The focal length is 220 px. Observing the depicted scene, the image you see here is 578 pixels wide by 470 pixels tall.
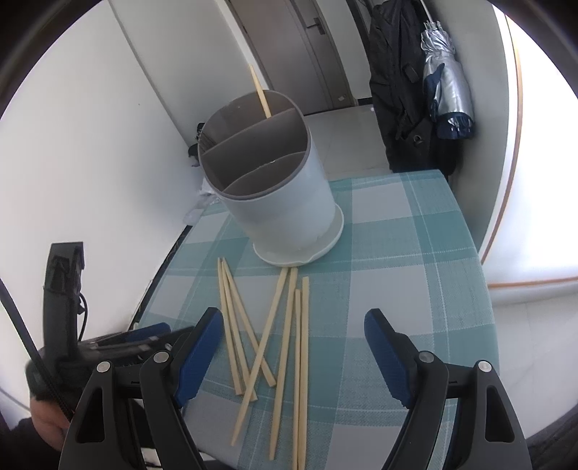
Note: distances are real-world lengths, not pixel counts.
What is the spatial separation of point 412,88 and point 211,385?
1.758 ft

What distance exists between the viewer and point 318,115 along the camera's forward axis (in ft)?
6.769

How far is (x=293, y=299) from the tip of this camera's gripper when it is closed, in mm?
97

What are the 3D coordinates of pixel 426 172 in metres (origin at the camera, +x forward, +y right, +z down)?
(0.280, 0.198, -0.118)

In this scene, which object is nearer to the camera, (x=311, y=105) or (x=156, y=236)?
(x=156, y=236)

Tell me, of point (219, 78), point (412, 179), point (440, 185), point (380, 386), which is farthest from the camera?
point (219, 78)

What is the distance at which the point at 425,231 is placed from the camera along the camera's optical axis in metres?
0.218

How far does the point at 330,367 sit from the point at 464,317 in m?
0.124

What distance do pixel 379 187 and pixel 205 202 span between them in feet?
3.738

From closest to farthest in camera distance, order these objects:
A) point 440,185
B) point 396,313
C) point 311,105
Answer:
point 396,313, point 440,185, point 311,105

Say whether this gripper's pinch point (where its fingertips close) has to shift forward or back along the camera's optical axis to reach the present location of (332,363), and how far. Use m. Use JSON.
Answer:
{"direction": "forward", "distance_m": 0.038}

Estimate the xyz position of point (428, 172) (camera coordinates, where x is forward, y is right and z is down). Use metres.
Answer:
(0.279, 0.201, -0.120)

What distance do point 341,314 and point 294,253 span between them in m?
0.080

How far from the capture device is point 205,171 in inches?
7.69

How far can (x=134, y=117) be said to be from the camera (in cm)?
80.1

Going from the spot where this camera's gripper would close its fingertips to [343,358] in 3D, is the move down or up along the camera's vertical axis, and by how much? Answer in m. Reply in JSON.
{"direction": "down", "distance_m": 0.053}

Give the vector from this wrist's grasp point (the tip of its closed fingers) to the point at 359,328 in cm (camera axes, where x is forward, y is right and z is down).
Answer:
(5.1, 5.5, 3.0)

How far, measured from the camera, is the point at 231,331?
0.734 feet

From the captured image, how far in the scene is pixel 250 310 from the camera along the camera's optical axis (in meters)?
0.235

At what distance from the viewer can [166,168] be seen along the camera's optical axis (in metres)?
1.060

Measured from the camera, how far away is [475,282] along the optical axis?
157 mm

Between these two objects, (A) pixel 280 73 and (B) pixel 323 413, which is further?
(A) pixel 280 73

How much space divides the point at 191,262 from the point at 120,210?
2.851ft

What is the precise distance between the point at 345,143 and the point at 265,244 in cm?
143.4

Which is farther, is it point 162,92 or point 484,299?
point 162,92

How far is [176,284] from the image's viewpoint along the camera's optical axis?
31.0cm

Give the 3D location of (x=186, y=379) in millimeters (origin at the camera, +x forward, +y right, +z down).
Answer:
(66, -40, 47)
